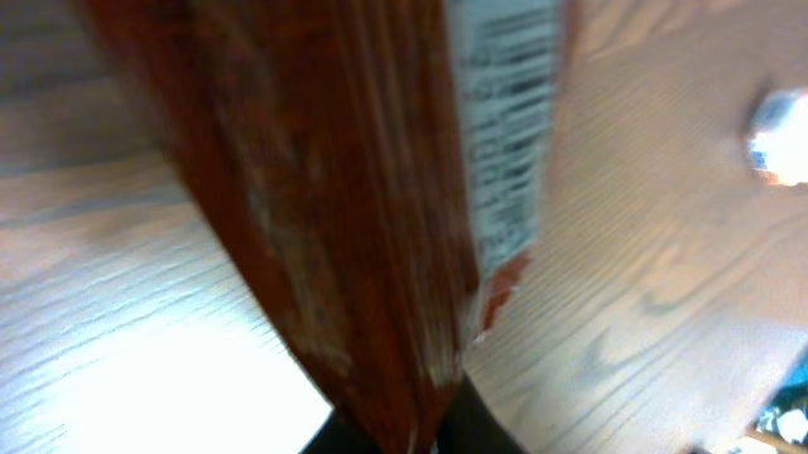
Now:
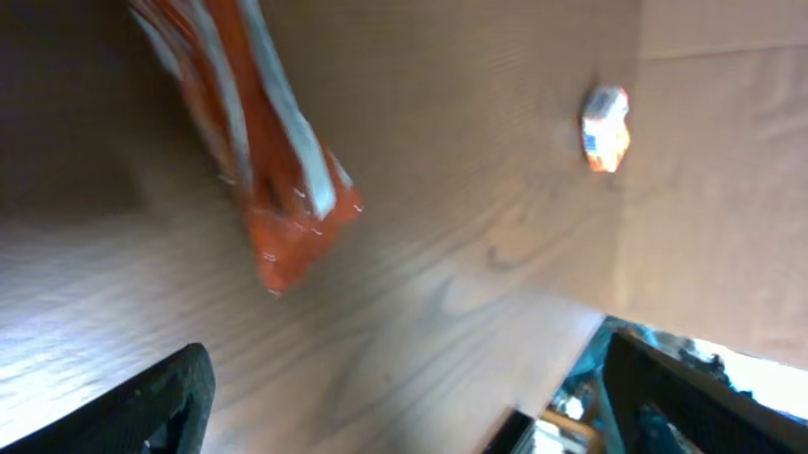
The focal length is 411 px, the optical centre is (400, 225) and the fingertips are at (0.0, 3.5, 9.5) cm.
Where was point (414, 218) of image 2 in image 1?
[562, 287]
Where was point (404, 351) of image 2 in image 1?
[565, 403]
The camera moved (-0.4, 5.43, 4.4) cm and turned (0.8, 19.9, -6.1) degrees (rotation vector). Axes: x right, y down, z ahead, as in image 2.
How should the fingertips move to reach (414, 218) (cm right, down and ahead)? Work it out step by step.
Match in image 1: (562, 287)
Lens distortion: small
Corrected for the turn = (562, 287) rotated by (-0.8, -19.9, 6.1) degrees = (405, 297)
Disparity in y = 297 − 218 = 79 px
Pixels from centre = 297 − 225 = 72 px
Depth = (focal length × move down − pixels from centre × move ahead) / disparity = (411 × 5.43 − 72 × 4.4) / 79 = (2231.73 − 316.8) / 79 = 1914.93 / 79 = 24.2 cm
Right of the camera = (x − centre x) × depth / focal length = (414 − 400) × 24.2 / 411 = 0.8 cm
Down from the camera = (y − centre y) × depth / focal length = (218 − 225) × 24.2 / 411 = -0.4 cm
From the fingertips = (right, down, depth) − fingertips = (0.8, -0.4, 24.2) − (0.0, 3.5, 9.5) = (0.8, -3.9, 14.7) cm
Between the fingers? no
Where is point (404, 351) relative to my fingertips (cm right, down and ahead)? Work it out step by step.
Match in image 1: (565, 403)
Lens distortion: small
Corrected for the turn = (565, 403) rotated by (-0.8, -19.9, 6.1) degrees = (396, 406)
Disparity in y = 406 − 351 = 55 px
Pixels from centre = 406 − 225 = 181 px
Depth = (focal length × move down − pixels from centre × move ahead) / disparity = (411 × 5.43 − 181 × 4.4) / 55 = (2231.73 − 796.4) / 55 = 1435.33 / 55 = 26.1 cm
Right of the camera = (x − centre x) × depth / focal length = (404 − 400) × 26.1 / 411 = 0.3 cm
Down from the camera = (y − centre y) × depth / focal length = (351 − 225) × 26.1 / 411 = 8.0 cm
From the fingertips = (right, down, depth) − fingertips = (0.3, 8.0, 26.1) − (0.0, 3.5, 9.5) = (0.3, 4.5, 16.6) cm
Between the fingers? no
